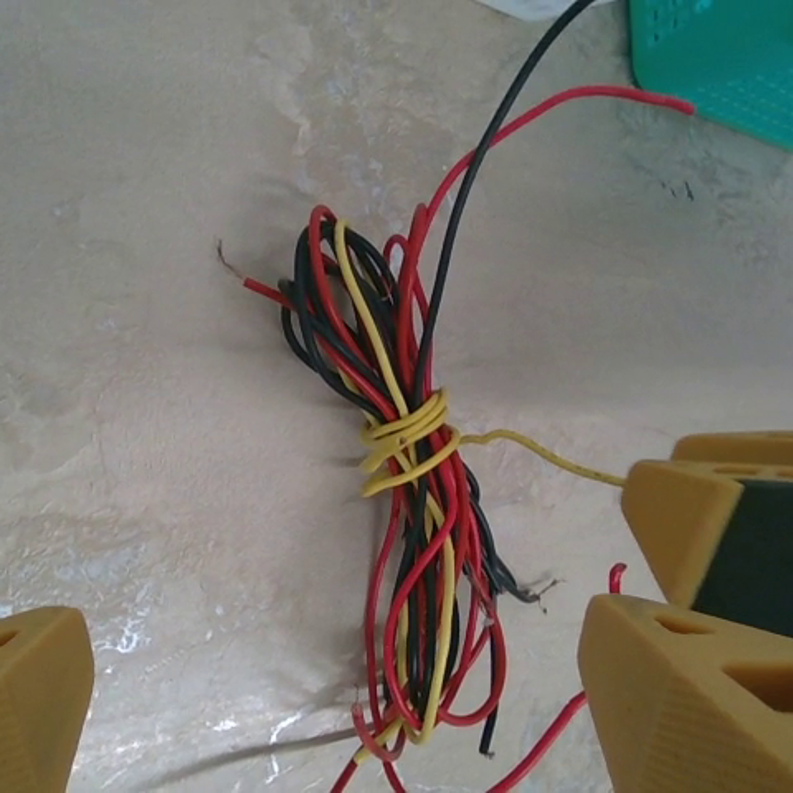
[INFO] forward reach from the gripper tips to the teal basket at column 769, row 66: 251 millimeters
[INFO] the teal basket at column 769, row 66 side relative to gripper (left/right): right
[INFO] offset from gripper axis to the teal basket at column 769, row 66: right by 195 millimeters / up by 78 millimeters
